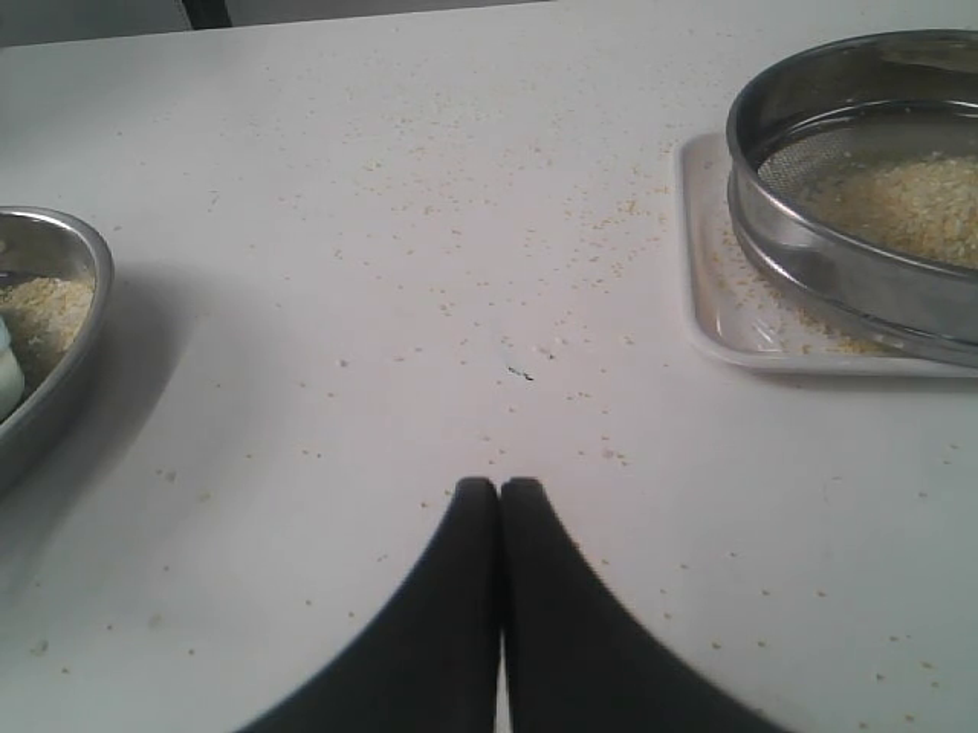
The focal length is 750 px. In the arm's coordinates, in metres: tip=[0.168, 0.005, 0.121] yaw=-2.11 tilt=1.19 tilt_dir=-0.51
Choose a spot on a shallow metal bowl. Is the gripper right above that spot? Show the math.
Shallow metal bowl: pixel (46, 243)
Going straight down, the gripper lands: below the picture
Gap right in the picture ≈ -0.237 m
Gap up in the picture ≈ 0.256 m
Picture right, in the arm's axes = (cos(yaw), sin(yaw)) = (cos(-2.11), sin(-2.11)) = (-0.513, -0.858)
Picture up, in the arm's axes = (-sin(yaw), cos(yaw)) = (0.858, -0.513)
Move = gap right × picture right + gap up × picture up = -0.237 × (-0.513, -0.858) + 0.256 × (0.858, -0.513) = (0.341, 0.072) m
Target = tip + move = (0.168, 0.005) + (0.341, 0.072) = (0.509, 0.077) m
Distance to move = √(0.341² + 0.072²) = 0.349 m
Lined up (within 0.02 m)? 0.349 ≥ 0.02, so no
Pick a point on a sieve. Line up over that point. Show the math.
Sieve: pixel (864, 103)
Going straight down, the gripper lands: below the picture
Gap right in the picture ≈ 0.199 m
Gap up in the picture ≈ 0.325 m
Picture right, in the arm's axes = (cos(yaw), sin(yaw)) = (cos(-2.11), sin(-2.11)) = (-0.513, -0.858)
Picture up, in the arm's axes = (-sin(yaw), cos(yaw)) = (0.858, -0.513)
Move = gap right × picture right + gap up × picture up = 0.199 × (-0.513, -0.858) + 0.325 × (0.858, -0.513) = (0.177, -0.337) m
Target = tip + move = (0.168, 0.005) + (0.177, -0.337) = (0.345, -0.332) m
Distance to move = √(0.177² + (-0.337)²) = 0.381 m
Lined up already (within 0.02 m)? 0.381 ≥ 0.02, so no
